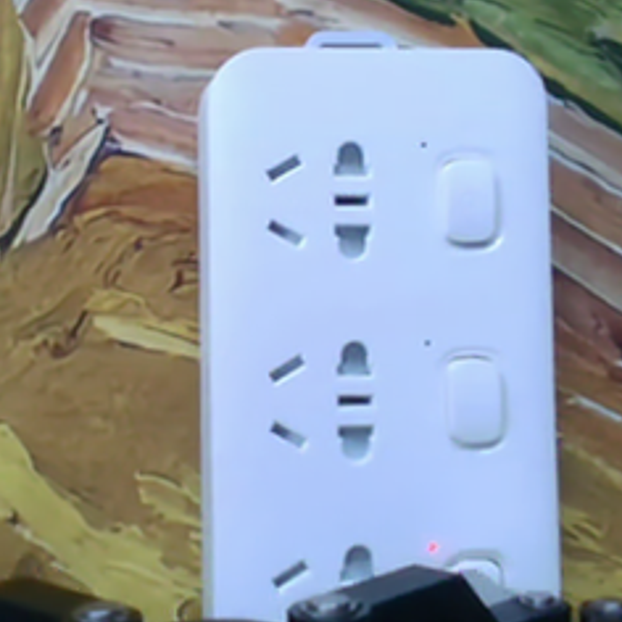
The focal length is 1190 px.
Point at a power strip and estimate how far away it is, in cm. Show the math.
Position in the image: (378, 328)
Opposite edges: (201, 328), (552, 322)
Apparent size = √((552 - 201)² + (328 - 322)²) = 351 px
Real size ≈ 7.3 cm
Distance = focal length · real size / apparent size = 1190 · 7.3 / 351 = 24.7 cm
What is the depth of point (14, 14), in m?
0.267
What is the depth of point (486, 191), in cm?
24.7
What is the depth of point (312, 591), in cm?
24.1
